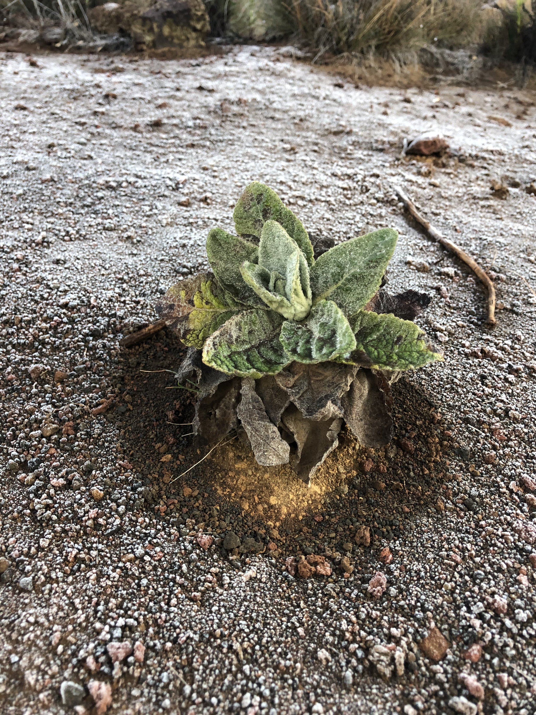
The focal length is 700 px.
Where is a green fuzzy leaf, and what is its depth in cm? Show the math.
Pixel: (280, 274)
Opposite edges: (264, 224), (294, 319)
Span in pixels = sqrt((294 - 264)^2 + (319 - 224)^2) = 100 px
True span: about 8.2 cm
Depth = focal length * true span / span in pixels = 700 * 8.2 / 100 = 57.4 cm
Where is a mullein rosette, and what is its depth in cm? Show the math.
Pixel: (294, 336)
Opposite edges: (234, 214), (364, 445)
Span in pixels = sqrt((364 - 234)^2 + (445 - 214)^2) = 265 px
True span: about 22.6 cm
Depth = focal length * true span / span in pixels = 700 * 22.6 / 265 = 59.7 cm
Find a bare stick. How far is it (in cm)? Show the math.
Pixel: (456, 253)
Opposite edges: (396, 186), (496, 322)
Span in pixels = sqrt((496 - 396)^2 + (322 - 186)^2) = 169 px
True span: about 22.6 cm
Depth = focal length * true span / span in pixels = 700 * 22.6 / 169 = 93.6 cm
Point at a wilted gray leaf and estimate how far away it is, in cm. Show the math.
Pixel: (260, 427)
Opposite edges: (242, 377), (276, 464)
Span in pixels = sqrt((276 - 242)^2 + (464 - 377)^2) = 93 px
True span: about 7.9 cm
Depth = focal length * true span / span in pixels = 700 * 7.9 / 93 = 59.5 cm
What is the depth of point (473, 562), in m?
0.58
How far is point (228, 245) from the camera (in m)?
0.63
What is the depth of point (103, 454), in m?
0.66
